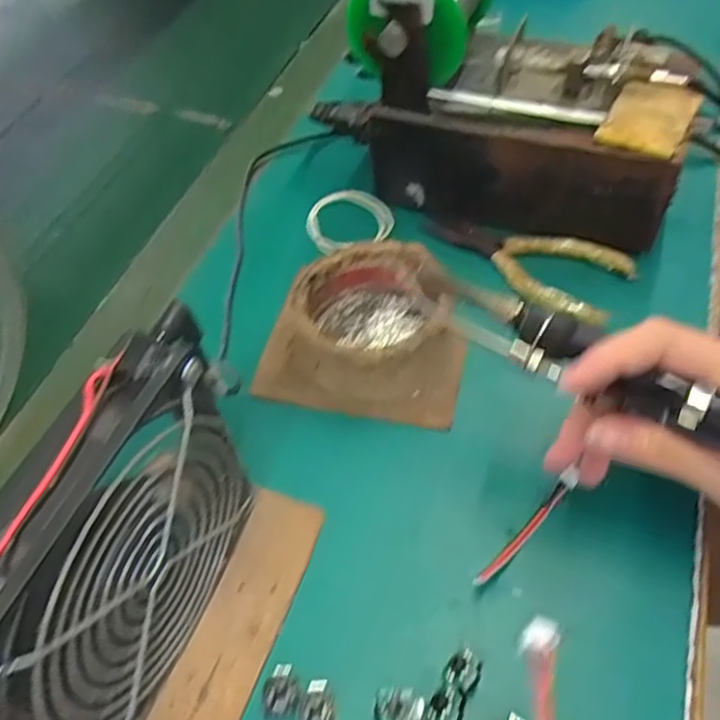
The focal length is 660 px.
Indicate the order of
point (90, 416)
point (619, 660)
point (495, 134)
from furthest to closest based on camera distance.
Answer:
point (495, 134), point (619, 660), point (90, 416)

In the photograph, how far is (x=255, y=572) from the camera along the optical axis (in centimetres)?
29.3

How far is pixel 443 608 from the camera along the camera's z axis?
289mm

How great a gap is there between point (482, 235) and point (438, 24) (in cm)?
12.4

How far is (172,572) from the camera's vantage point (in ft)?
0.809

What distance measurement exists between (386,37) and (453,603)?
0.291m

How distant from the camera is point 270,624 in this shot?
0.282 m

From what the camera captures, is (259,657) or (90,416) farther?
(259,657)

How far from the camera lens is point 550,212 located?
1.306 ft

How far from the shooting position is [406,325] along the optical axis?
372mm

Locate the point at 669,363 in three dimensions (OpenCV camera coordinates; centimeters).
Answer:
(11.8, 0.1, 24.9)

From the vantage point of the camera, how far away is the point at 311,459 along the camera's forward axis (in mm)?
329

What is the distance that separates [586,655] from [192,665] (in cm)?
16.4

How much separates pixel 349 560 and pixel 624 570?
120 mm

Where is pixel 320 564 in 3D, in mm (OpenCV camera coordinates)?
(-18, 95, 303)

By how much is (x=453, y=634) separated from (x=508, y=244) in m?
0.232

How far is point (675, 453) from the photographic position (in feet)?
0.840

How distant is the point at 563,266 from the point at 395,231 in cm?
11.0

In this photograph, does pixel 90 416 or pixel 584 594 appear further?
pixel 584 594

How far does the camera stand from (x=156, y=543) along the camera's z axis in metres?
0.231

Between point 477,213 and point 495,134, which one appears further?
point 477,213

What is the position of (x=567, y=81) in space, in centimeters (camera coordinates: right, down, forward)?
(12.2, -16.3, 38.4)

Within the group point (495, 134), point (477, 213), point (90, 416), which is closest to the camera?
point (90, 416)
